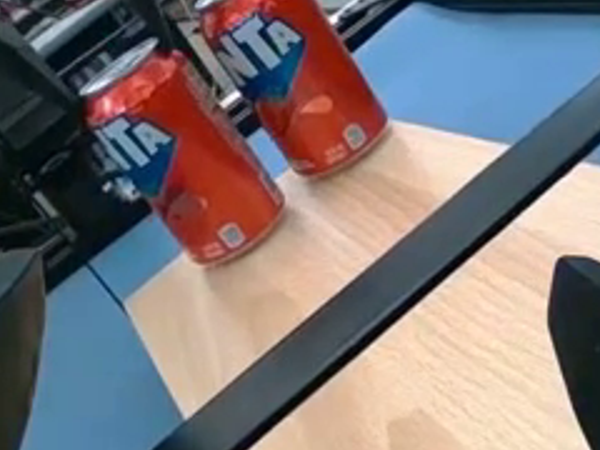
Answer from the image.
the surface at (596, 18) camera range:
57.9 centimeters
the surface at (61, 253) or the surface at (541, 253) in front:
the surface at (541, 253)
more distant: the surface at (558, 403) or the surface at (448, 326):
the surface at (448, 326)
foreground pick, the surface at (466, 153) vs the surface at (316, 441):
the surface at (316, 441)
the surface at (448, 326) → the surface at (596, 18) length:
37.9 centimeters
